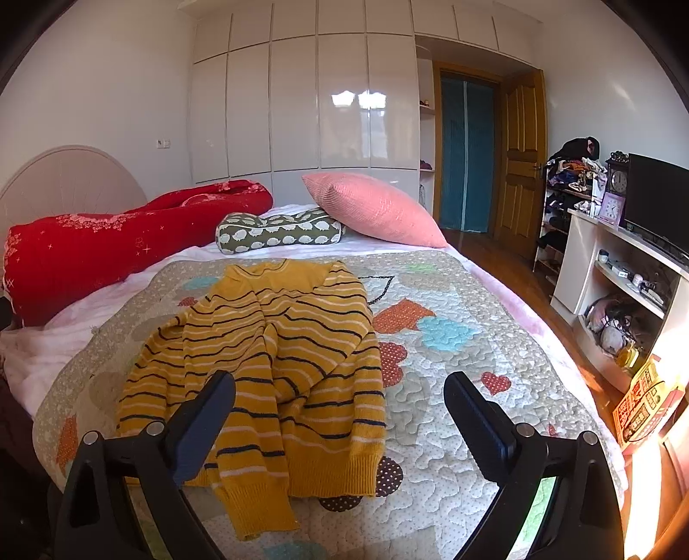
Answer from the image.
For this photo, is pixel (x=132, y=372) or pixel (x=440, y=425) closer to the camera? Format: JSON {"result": "pixel (x=440, y=425)"}
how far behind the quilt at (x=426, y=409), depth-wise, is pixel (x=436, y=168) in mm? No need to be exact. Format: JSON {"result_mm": 2211}
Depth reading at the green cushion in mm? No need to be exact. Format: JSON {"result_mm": 786}
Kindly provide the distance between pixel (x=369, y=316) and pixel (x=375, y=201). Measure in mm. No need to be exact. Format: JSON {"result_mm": 382}
